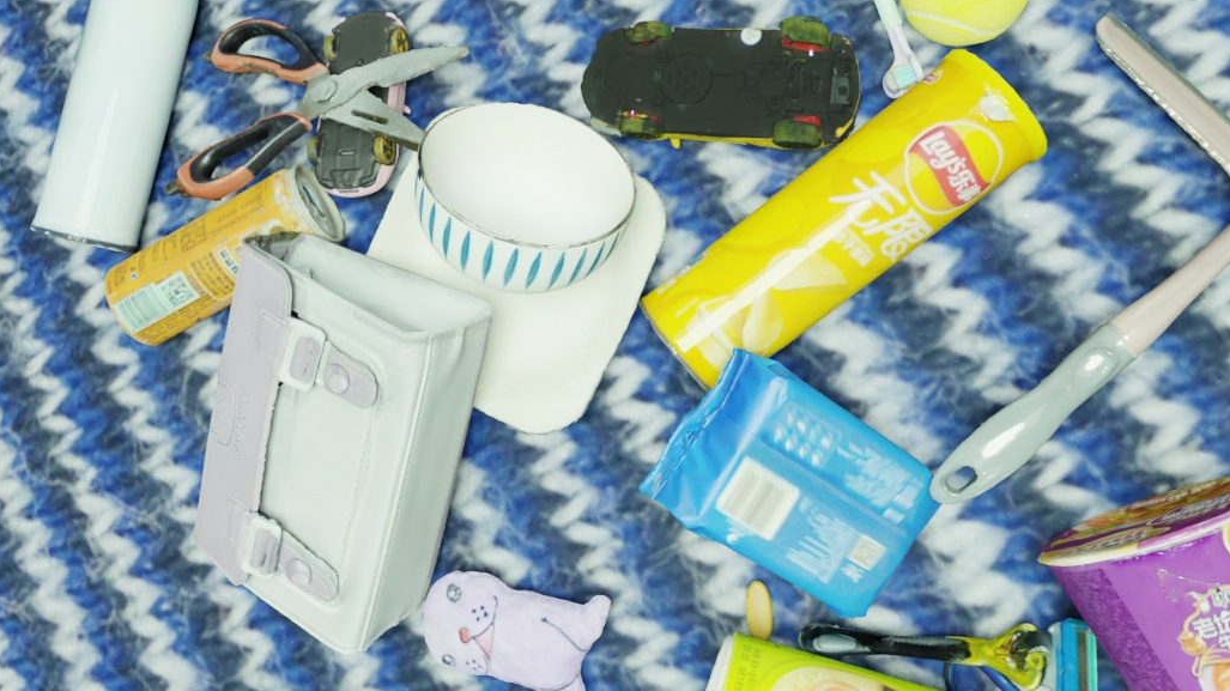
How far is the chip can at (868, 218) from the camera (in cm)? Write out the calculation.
Opposite edges: (678, 356), (1015, 89)
Actual span across the line of sight ~ 22.9 cm
Span in the image = sqrt((1015 - 678)**2 + (356 - 89)**2) = 430 px
Focal length ~ 1100 px
Depth = focal length * actual span / span in the image = 1100 * 22.9 / 430 = 58.6 cm
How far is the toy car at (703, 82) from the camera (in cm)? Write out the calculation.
Opposite edges: (581, 84), (860, 84)
Actual span across the line of sight ~ 15.8 cm
Span in the image = 860 - 581 = 279 px
Depth = focal length * actual span / span in the image = 1100 * 15.8 / 279 = 62.3 cm
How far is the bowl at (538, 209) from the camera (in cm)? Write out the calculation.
Opposite edges: (414, 197), (635, 197)
Actual span across the line of sight ~ 11.8 cm
Span in the image = 635 - 414 = 221 px
Depth = focal length * actual span / span in the image = 1100 * 11.8 / 221 = 58.7 cm
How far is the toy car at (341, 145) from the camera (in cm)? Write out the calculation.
Opposite edges: (376, 10), (348, 197)
Actual span across the line of sight ~ 11.8 cm
Span in the image = sqrt((376 - 348)**2 + (197 - 10)**2) = 189 px
Depth = focal length * actual span / span in the image = 1100 * 11.8 / 189 = 68.7 cm
